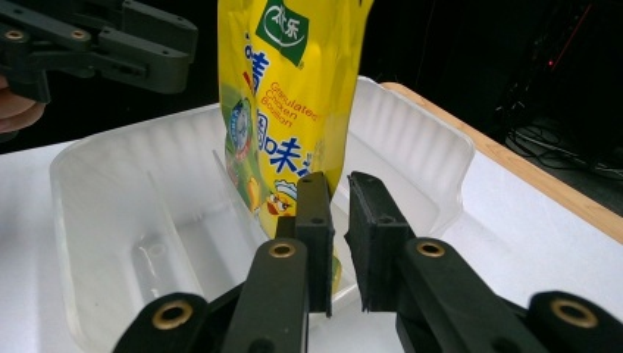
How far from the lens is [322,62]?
0.319 ft

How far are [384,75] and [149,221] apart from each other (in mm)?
1233

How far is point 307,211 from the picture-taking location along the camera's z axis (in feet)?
0.27

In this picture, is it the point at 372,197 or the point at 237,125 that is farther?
the point at 237,125

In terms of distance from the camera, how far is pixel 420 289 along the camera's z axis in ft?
0.20

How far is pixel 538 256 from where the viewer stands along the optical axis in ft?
0.86

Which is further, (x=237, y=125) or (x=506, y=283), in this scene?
(x=506, y=283)

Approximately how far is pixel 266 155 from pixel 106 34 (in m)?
0.10

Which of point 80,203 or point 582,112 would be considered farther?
point 582,112

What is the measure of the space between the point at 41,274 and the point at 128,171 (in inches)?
3.73

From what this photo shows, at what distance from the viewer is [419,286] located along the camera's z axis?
0.06 meters

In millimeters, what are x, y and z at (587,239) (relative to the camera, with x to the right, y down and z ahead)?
(244, 54, 278)

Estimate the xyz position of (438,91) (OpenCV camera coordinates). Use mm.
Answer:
(588, -391, 1453)

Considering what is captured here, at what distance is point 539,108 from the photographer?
1.69 meters

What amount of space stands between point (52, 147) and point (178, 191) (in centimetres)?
17.4

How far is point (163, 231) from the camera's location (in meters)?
0.25

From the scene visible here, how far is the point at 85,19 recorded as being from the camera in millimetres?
177
